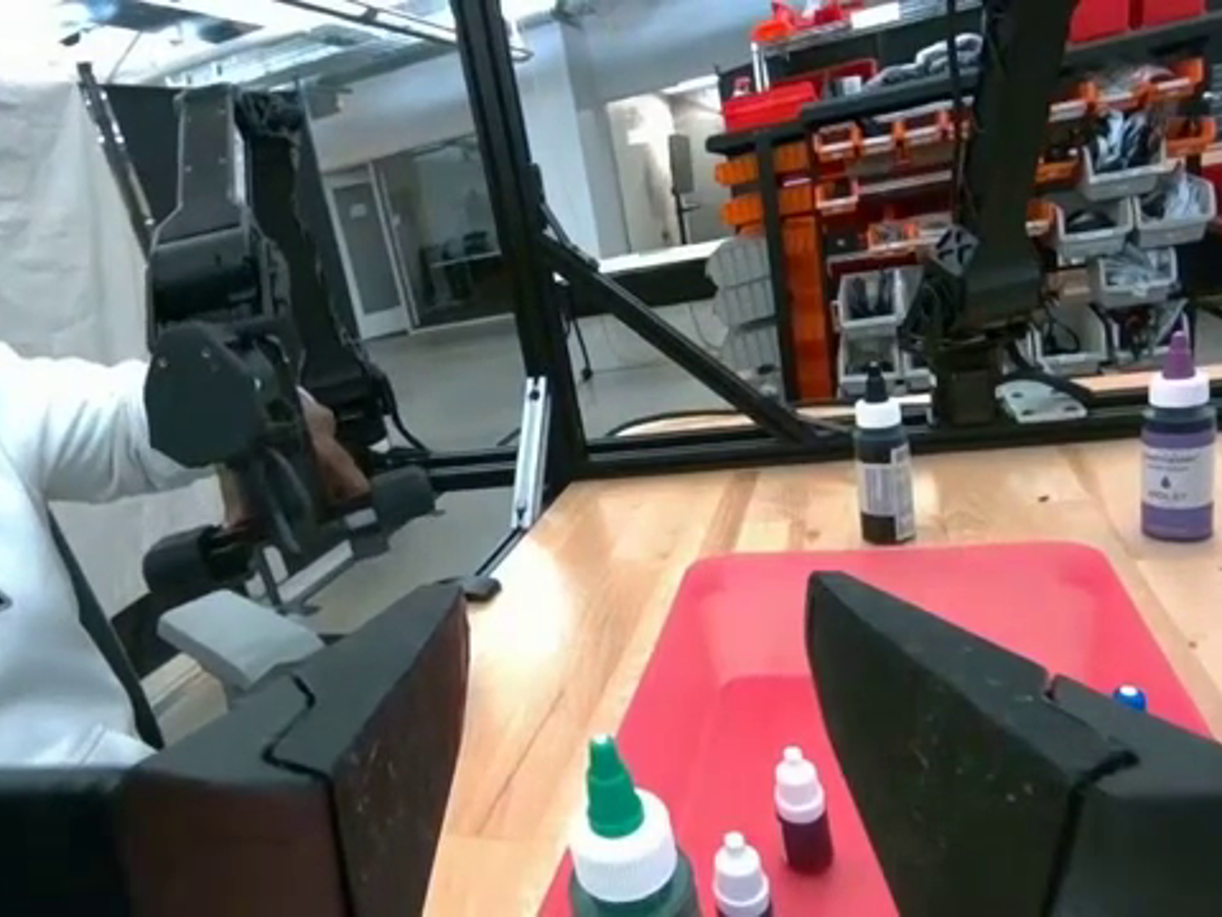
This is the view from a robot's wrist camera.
Report the longest visible dimension of the bottle located at (1177, 434). Give it in millimeters.
About 119 millimeters.
How far does the camera sit from the bottle located at (1177, 434) (millimeters)?
About 436 millimeters.
